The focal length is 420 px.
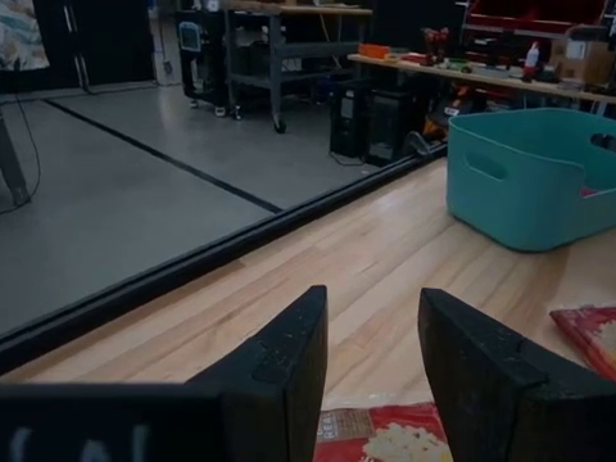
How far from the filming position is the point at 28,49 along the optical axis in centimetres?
413.5

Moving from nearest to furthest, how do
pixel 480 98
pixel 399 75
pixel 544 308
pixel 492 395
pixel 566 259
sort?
pixel 492 395 → pixel 544 308 → pixel 566 259 → pixel 480 98 → pixel 399 75

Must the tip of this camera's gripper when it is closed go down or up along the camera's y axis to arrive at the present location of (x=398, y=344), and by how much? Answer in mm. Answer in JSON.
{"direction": "down", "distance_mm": 73}

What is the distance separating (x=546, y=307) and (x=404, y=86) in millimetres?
2780

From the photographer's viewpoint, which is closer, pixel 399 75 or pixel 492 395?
pixel 492 395

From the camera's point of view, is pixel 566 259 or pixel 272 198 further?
pixel 272 198

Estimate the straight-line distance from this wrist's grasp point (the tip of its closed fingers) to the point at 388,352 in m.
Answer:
0.235

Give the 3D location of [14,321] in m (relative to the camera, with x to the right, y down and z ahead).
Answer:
(-1.010, 0.313, 1.503)

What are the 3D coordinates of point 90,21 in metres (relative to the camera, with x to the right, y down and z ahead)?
(-2.277, -2.205, 4.537)

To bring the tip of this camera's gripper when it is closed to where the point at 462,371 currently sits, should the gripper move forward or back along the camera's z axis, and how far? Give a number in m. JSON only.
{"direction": "back", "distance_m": 0.033}

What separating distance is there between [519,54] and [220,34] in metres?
2.722

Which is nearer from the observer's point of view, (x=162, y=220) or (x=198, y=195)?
(x=162, y=220)

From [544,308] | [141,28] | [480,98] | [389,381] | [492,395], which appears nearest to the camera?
[492,395]

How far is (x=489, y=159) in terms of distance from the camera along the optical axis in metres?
0.459

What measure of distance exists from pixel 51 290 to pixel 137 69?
4.165m

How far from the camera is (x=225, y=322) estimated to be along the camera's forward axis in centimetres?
34.9

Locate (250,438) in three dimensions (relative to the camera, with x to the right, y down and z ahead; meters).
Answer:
(-0.006, 0.021, 0.043)

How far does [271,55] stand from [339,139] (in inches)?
39.60

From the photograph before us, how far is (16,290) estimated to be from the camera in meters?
1.658

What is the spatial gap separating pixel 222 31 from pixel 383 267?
413.0cm

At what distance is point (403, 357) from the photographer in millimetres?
321

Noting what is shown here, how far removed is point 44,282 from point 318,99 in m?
3.700

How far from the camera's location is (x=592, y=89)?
6.791ft

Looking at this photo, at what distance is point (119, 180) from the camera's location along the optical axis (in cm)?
264.4

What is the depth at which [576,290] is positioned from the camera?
1.324 ft

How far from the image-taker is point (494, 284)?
41.0cm

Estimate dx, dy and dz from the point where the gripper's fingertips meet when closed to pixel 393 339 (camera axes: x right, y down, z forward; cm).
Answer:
(5.2, 7.0, 23.0)
